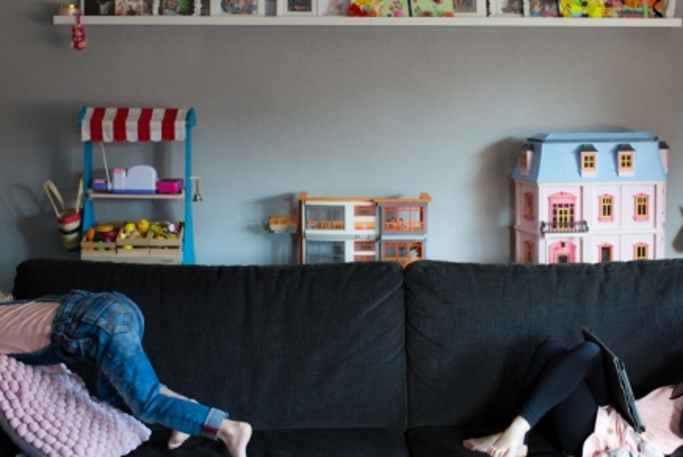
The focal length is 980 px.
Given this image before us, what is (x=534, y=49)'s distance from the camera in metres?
4.05

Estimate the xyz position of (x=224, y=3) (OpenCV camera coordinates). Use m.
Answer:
(-0.47, -0.92, 4.00)

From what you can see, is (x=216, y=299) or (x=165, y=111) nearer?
(x=216, y=299)

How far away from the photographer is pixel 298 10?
400 centimetres

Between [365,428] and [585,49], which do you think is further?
[585,49]

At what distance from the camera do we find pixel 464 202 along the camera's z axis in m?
4.16

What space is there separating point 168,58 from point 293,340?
193cm

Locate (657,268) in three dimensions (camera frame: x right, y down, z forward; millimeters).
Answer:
(840, 107, 2571)

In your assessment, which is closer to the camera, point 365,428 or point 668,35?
point 365,428

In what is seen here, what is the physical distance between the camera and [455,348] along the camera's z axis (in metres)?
2.52

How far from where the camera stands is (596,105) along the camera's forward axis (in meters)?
4.08

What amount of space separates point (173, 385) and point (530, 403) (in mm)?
895

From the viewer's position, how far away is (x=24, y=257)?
420 cm

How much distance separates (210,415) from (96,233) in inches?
76.4

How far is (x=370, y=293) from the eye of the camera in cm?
257

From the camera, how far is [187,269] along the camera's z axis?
2.65 meters

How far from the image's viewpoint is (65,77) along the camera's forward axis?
4103mm

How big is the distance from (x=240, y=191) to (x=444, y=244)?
2.93ft

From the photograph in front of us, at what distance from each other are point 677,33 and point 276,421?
2.57m

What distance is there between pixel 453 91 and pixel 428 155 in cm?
29

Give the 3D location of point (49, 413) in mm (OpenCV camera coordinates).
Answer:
(-657, 417, 2278)
